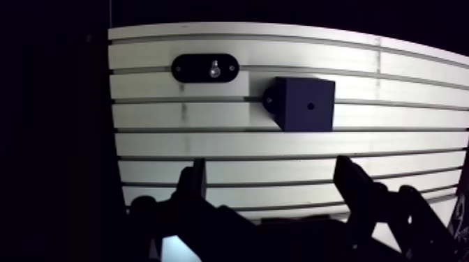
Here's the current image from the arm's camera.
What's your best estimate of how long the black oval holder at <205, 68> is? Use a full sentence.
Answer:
The physical length of the black oval holder at <205, 68> comes to roughly 0.105 metres.
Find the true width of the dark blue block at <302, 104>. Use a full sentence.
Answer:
To fit around the dark blue block at <302, 104>, the fingers should spread 0.075 metres.
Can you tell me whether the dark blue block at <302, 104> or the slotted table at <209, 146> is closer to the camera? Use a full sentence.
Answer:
Between the dark blue block at <302, 104> and the slotted table at <209, 146>, the one closer to the camera is the dark blue block.
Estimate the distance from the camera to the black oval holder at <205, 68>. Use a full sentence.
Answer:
Judging by eye, the black oval holder at <205, 68> is 0.401 metres from the camera.
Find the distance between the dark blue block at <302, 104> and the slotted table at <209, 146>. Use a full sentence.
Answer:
The real-world distance between the dark blue block at <302, 104> and the slotted table at <209, 146> is approximately 0.170 metres.
